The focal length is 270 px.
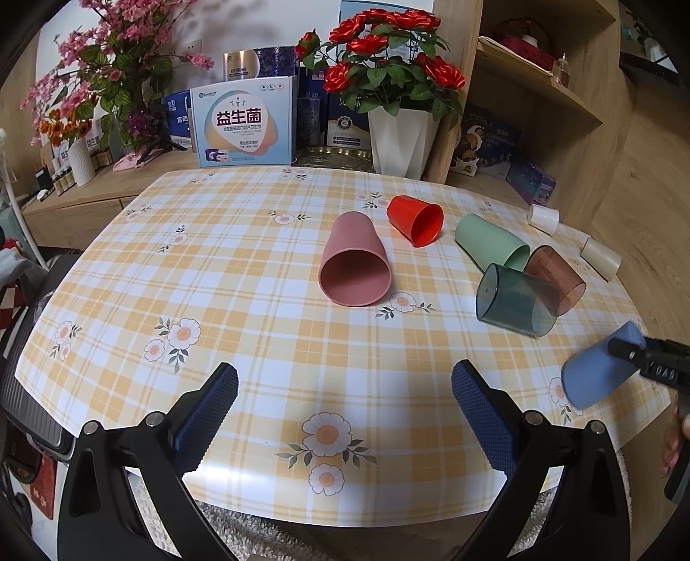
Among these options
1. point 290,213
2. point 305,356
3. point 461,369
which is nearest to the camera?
point 461,369

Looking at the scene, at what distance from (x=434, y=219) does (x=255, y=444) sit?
14.25 inches

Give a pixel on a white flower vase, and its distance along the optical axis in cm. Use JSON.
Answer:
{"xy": [403, 140], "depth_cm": 49.1}

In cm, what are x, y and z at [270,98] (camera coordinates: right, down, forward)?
(-17.1, -43.9, 48.8)

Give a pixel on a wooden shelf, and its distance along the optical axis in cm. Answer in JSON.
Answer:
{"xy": [539, 112], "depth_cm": 57.0}

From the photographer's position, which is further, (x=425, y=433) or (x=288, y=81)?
(x=288, y=81)

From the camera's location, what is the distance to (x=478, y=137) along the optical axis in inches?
24.23

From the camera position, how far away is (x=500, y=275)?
24.9 centimetres

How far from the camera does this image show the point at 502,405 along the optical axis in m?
0.072

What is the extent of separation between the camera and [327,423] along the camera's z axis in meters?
0.195

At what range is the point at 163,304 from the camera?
257 millimetres

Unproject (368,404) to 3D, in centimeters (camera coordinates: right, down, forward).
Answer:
(2.1, 10.0, 20.9)

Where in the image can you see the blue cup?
(597,373)

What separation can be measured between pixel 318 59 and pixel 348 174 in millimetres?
309

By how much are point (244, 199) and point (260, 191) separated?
37 mm

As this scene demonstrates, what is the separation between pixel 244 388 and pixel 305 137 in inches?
28.00

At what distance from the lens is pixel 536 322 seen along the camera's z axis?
0.777 ft

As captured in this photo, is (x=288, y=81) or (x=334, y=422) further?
(x=288, y=81)

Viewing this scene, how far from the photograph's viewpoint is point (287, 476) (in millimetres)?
160

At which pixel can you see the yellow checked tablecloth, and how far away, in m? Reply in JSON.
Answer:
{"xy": [259, 268], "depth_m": 0.310}

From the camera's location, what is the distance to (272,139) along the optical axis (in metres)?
0.568
